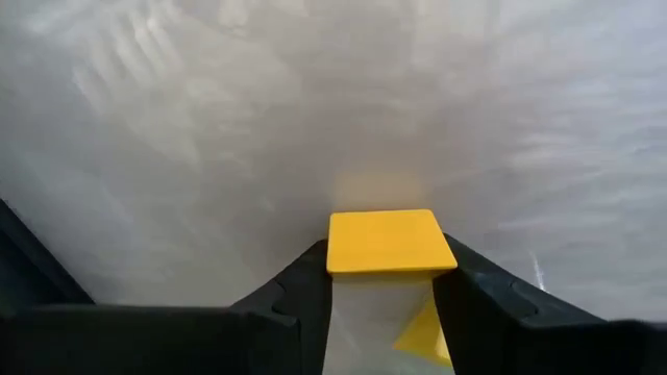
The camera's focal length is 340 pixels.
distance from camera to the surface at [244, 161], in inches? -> 4.2 in or so.
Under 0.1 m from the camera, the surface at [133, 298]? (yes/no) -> No.
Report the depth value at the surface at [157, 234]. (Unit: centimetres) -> Approximately 11.9 cm.
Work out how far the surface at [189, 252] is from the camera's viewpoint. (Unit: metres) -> Around 0.122 m.
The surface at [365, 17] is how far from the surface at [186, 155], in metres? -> It comes to 0.067 m.
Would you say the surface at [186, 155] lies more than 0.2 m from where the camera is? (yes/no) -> No.
